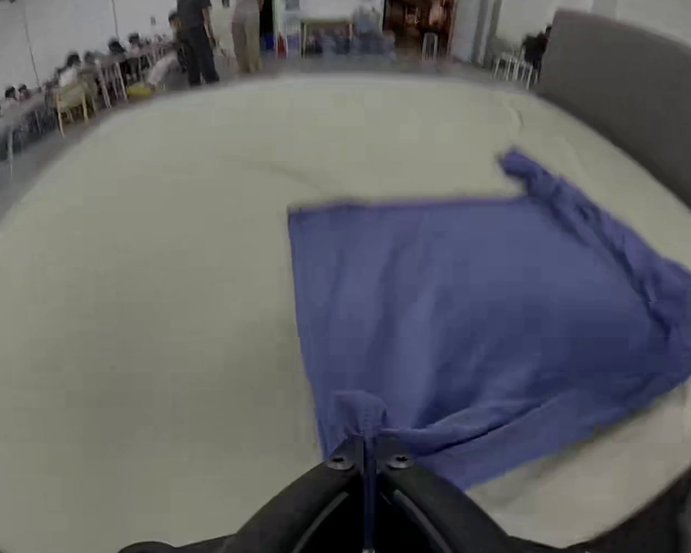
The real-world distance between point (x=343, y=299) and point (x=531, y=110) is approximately 111.1 centimetres.
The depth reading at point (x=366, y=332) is 28.1 centimetres.
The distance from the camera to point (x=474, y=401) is 23.9 centimetres.
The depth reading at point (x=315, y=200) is 43.3 centimetres.
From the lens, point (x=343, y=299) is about 30.4 centimetres away.
